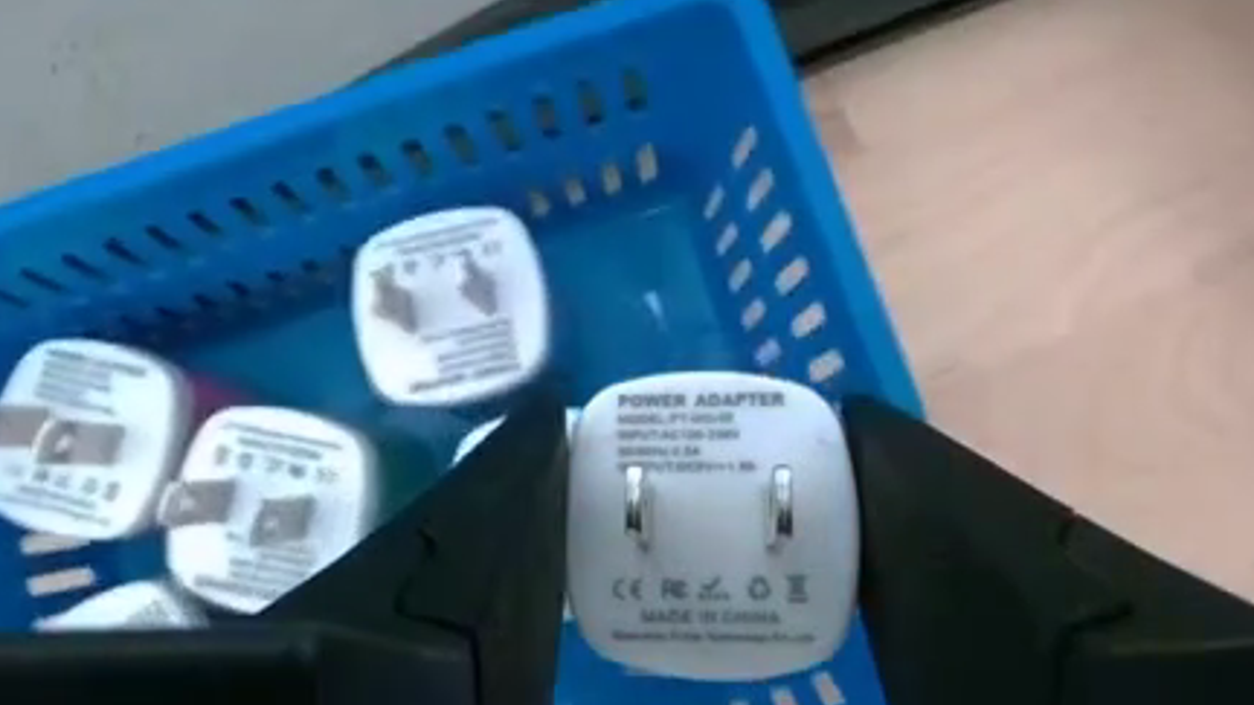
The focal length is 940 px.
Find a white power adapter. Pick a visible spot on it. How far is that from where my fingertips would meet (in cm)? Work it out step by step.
Where the fingertips would meet: at (695, 430), depth ≈ 11.0 cm
White power adapter: at (712, 497), depth ≈ 9.2 cm
Forward = object depth - fingertip depth = 9.2 - 11.0 = -1.8 cm
Right of the fingertips ≈ 0.0 cm
Down from the fingertips ≈ 0.4 cm
Distance = √(forward² + right² + down²) = √((-1.8)² + 0.0² + 0.4²) = 1.8 cm
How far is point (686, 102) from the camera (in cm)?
15.1
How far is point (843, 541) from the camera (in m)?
0.092
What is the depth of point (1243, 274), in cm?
17.0
